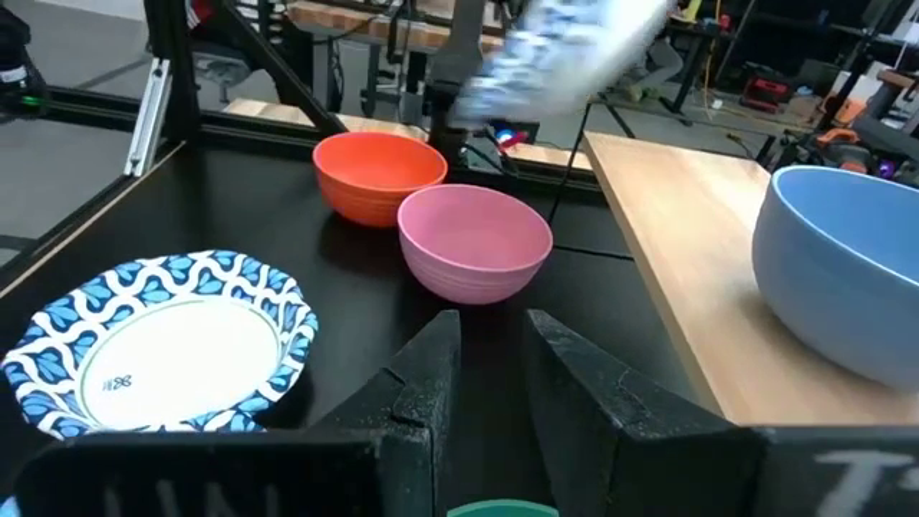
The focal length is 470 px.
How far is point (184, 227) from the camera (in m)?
0.492
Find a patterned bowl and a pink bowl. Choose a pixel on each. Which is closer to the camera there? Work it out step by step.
Patterned bowl: at (167, 349), depth ≈ 35.1 cm
Pink bowl: at (474, 236), depth ≈ 51.5 cm
Comparison: 35.1 < 51.5
Closer: patterned bowl
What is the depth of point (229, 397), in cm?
33.0
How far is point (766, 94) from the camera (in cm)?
425.6
